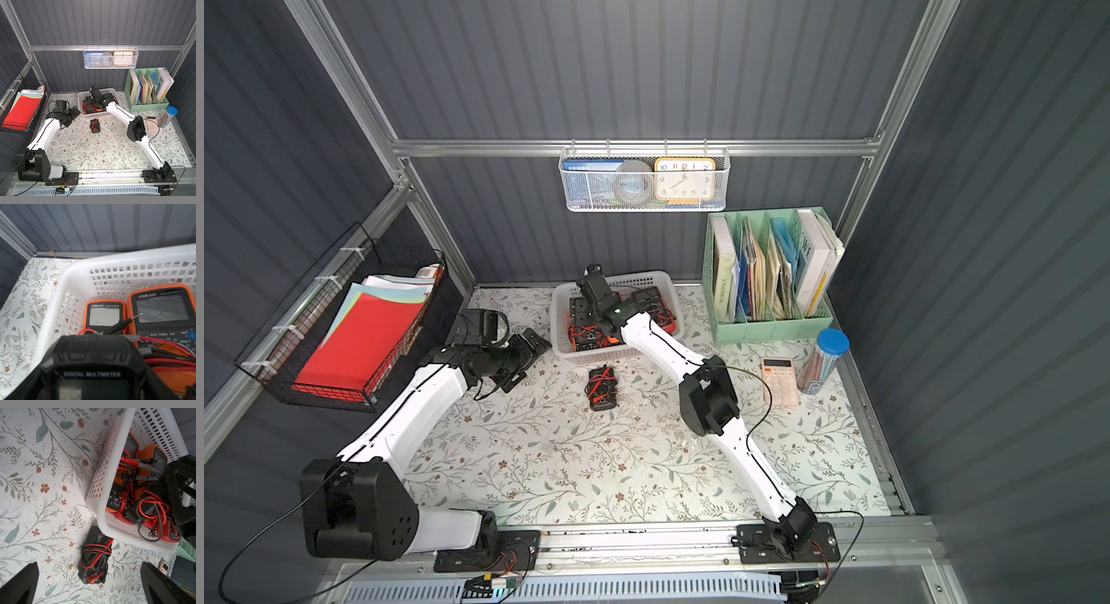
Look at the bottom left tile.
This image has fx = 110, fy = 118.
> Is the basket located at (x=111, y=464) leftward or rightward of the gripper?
right
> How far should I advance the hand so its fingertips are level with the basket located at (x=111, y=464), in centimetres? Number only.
10.2
